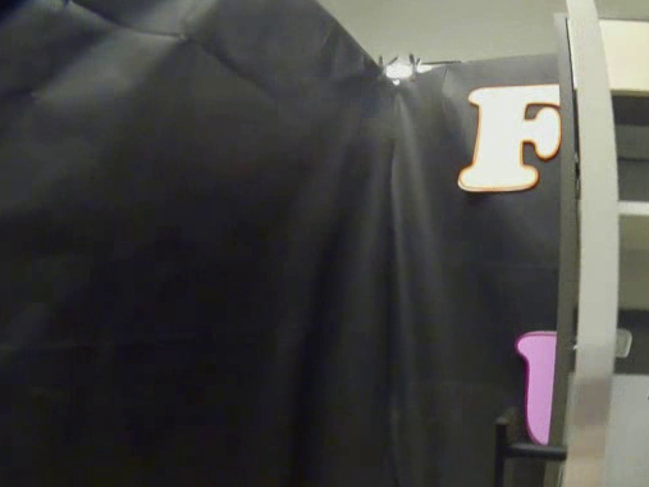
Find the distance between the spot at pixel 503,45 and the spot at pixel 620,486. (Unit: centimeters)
115.9 cm.
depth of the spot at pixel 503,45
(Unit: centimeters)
88.7 cm.
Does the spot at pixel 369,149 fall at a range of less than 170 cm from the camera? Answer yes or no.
Yes.
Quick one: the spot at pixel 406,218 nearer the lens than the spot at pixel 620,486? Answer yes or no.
No.
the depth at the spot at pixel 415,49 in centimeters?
107.6 cm.
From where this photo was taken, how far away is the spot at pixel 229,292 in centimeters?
55.8 cm.
